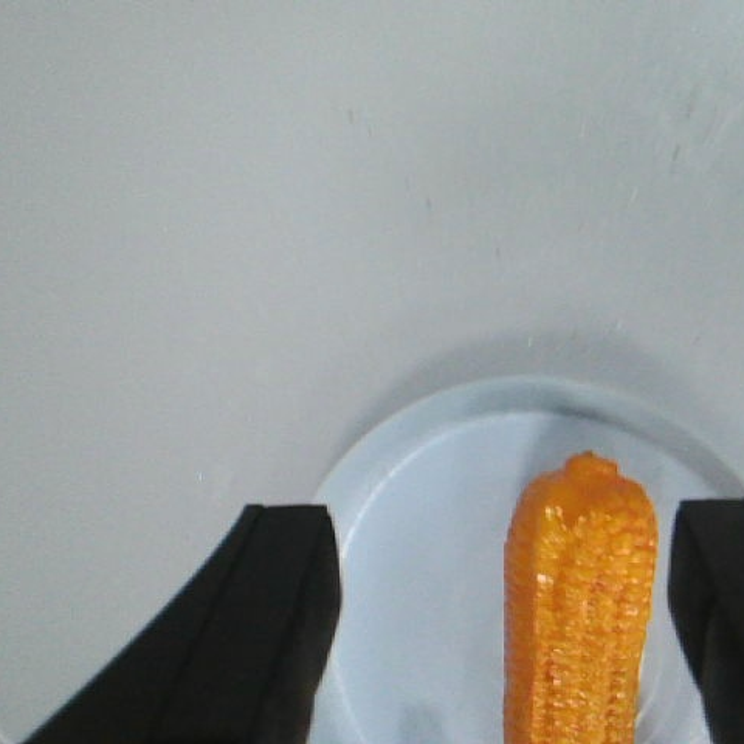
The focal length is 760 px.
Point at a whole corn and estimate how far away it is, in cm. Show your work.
Position in the image: (582, 533)
Opposite edges: (505, 597), (649, 599)
Size in pixels = √((649 − 505)² + (599 − 597)²) = 144 px
Actual size ≈ 4.2 cm
Depth = focal length × actual size ÷ size in pixels = 760 × 4.2 ÷ 144 = 22.2 cm
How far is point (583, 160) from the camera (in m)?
0.26
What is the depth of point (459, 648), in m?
0.27
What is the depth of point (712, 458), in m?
0.25
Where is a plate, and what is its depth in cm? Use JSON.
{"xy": [420, 496], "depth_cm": 27.0}
